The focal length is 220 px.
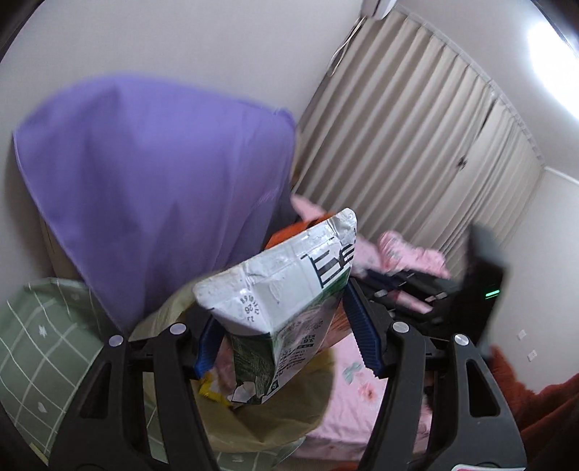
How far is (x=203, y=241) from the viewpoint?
331 millimetres

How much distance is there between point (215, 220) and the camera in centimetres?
34.7

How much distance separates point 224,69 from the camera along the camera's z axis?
0.374m

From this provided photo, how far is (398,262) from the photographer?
1.321 metres

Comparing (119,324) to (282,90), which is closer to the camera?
(119,324)

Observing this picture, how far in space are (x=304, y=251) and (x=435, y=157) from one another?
80.59 inches

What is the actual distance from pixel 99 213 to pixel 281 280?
220 mm

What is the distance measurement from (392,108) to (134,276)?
6.319ft

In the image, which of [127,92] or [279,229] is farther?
[279,229]

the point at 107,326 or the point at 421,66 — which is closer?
the point at 107,326

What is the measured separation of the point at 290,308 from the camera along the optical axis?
0.079 meters

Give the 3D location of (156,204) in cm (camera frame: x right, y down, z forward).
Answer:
(-14.8, -3.1, 22.2)

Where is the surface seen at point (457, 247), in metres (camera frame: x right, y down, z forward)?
(1.784, 0.168, 1.832)

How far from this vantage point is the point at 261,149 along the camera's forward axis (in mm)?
540

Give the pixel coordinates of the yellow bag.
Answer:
[274,424]

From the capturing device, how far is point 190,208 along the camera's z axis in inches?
10.94

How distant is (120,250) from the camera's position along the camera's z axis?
0.198 m

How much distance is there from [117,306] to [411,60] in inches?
84.92
